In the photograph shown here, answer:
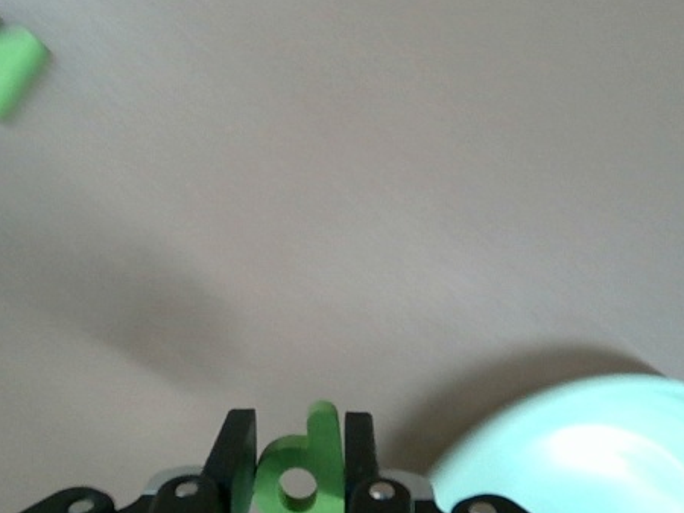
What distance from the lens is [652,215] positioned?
25.6cm

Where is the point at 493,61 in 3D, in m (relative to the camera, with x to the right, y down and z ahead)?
(0.061, -0.079, 0.235)

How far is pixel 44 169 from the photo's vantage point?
0.209 meters

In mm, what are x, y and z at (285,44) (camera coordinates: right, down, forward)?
(-21, -80, 220)

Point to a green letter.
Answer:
(298, 486)

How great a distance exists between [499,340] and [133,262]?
150mm

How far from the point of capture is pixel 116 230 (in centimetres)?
21.6

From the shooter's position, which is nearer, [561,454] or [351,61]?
[351,61]

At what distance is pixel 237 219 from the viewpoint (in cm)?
22.3

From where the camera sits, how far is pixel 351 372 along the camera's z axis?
238mm

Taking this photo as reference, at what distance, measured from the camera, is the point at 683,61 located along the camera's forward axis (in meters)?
0.251

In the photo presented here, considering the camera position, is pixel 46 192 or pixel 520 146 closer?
pixel 46 192

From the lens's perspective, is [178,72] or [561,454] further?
[561,454]

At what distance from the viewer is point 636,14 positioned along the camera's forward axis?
9.64 inches

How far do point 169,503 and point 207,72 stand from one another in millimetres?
155

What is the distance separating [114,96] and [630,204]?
214 mm

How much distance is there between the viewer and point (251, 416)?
0.523 ft
